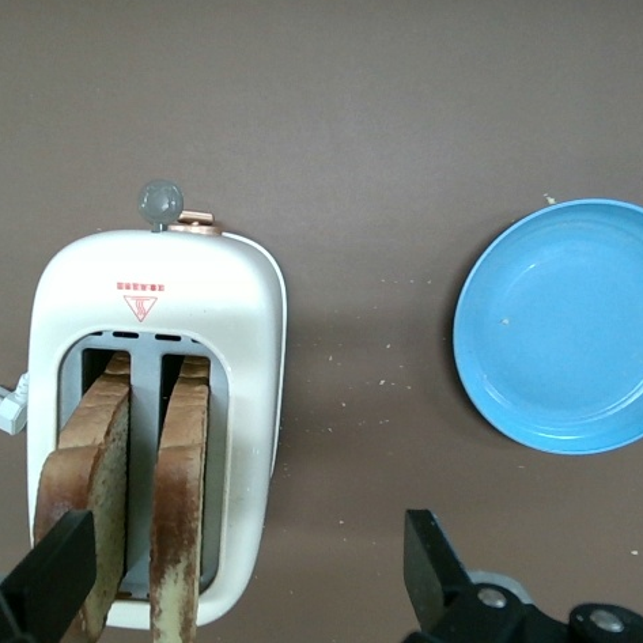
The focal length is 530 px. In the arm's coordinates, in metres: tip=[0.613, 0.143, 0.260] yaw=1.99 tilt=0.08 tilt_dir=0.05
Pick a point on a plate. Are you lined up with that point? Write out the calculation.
Plate: at (583, 336)
Where the gripper would land: (272, 401)
Gap right in the picture ≈ 0.242 m
Gap up in the picture ≈ 0.003 m
Picture right, in the arm's axes = (cos(yaw), sin(yaw)) = (cos(1.99), sin(1.99)) = (-0.407, 0.913)
Picture up, in the arm's axes = (-sin(yaw), cos(yaw)) = (-0.913, -0.407)
Move = gap right × picture right + gap up × picture up = 0.242 × (-0.407, 0.913) + 0.003 × (-0.913, -0.407) = (-0.101, 0.220) m
New position = tip + move = (0.613, 0.143) + (-0.101, 0.220) = (0.512, 0.363) m
Length of the move = √((-0.101)² + 0.220²) = 0.242 m
Lined up (within 0.02 m)? 0.242 ≥ 0.02, so no
